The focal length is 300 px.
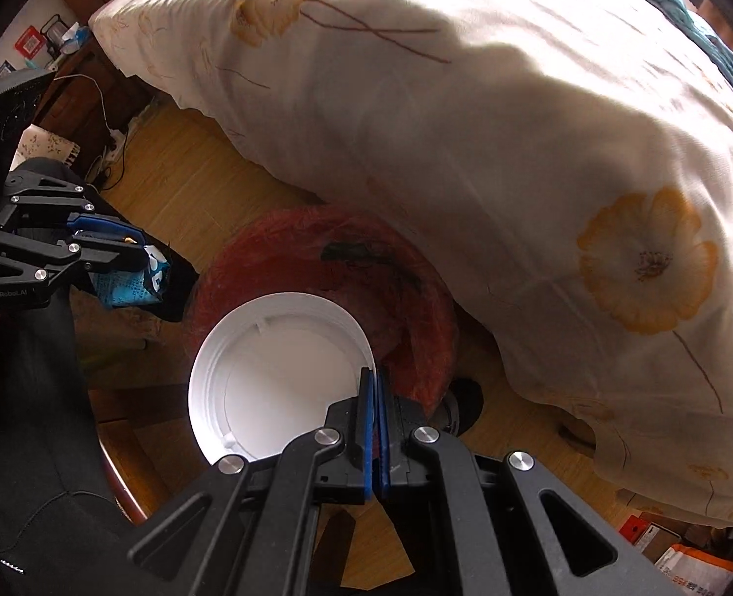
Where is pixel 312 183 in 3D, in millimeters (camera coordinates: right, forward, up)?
(-57, 300, 121)

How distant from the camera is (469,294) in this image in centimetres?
25.0

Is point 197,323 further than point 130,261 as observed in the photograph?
Yes

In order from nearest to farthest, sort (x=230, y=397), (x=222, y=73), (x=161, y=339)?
1. (x=230, y=397)
2. (x=222, y=73)
3. (x=161, y=339)

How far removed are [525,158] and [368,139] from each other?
8.9cm

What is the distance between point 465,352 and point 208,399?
54.1 centimetres

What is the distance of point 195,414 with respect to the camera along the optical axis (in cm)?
11.8

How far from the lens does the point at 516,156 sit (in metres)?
0.099

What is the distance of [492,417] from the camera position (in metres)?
0.560

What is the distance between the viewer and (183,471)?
58.2 centimetres

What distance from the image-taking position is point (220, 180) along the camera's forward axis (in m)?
0.718

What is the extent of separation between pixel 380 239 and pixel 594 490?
82.4 cm

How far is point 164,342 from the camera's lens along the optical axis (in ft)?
2.120

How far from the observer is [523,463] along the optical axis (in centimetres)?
6.1

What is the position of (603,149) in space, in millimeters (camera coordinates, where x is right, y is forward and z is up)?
(82, 71, 52)

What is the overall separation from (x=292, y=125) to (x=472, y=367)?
54.3 centimetres

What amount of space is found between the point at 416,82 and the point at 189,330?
37.7cm

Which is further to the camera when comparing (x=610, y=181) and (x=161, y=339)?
(x=161, y=339)

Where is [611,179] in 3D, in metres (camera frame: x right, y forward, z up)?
(0.087, 0.075, 0.043)

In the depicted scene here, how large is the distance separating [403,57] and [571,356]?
0.626 ft

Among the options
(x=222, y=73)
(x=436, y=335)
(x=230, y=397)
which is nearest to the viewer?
(x=230, y=397)

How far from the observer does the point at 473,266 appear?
0.649 feet
